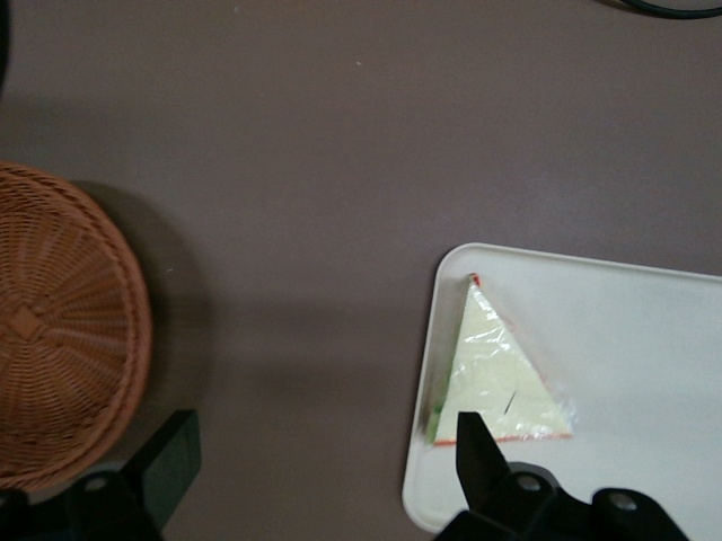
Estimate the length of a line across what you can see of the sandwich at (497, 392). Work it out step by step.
True size ≈ 12.2 cm
Edge pixels: (492, 307), (500, 439)
Apparent size = √((500 - 492)² + (439 - 307)²) = 132 px
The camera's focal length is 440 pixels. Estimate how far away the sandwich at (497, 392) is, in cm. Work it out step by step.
Distance from the camera = focal length · true size / apparent size = 440 · 12.2 / 132 = 40.7 cm
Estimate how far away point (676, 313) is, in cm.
38.1
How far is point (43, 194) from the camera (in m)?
0.384
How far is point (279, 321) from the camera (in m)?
0.414
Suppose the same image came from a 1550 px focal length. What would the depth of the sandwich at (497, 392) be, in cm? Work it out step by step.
Distance from the camera = focal length · true size / apparent size = 1550 · 12.2 / 132 = 143.3 cm
